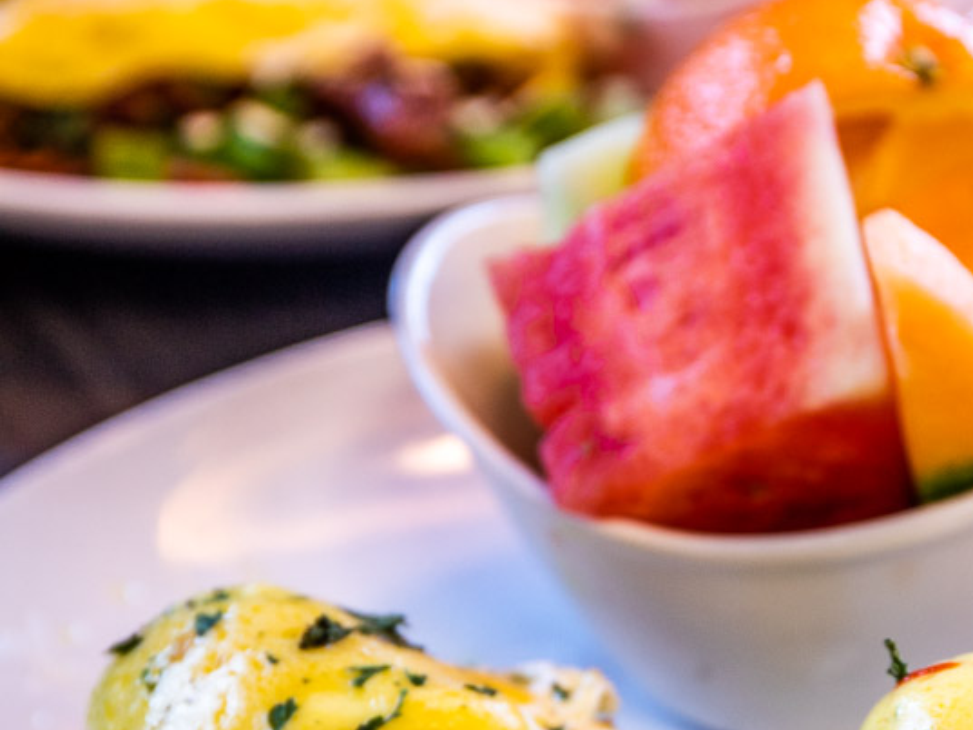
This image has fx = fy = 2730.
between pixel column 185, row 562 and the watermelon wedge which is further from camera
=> Pixel column 185, row 562 sits farther back.
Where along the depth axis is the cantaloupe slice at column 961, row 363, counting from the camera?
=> Its depth is about 0.44 m.
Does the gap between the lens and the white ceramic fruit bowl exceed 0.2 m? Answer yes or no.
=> Yes.
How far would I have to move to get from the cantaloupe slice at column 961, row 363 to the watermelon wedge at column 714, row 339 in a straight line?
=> Around 0.04 m, point to point.
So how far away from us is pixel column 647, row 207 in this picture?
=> About 0.47 m from the camera.
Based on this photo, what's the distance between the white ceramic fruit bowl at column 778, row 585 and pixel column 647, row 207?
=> I'd say 0.07 m.
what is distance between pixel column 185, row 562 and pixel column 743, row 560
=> Straight line: 0.14 m.
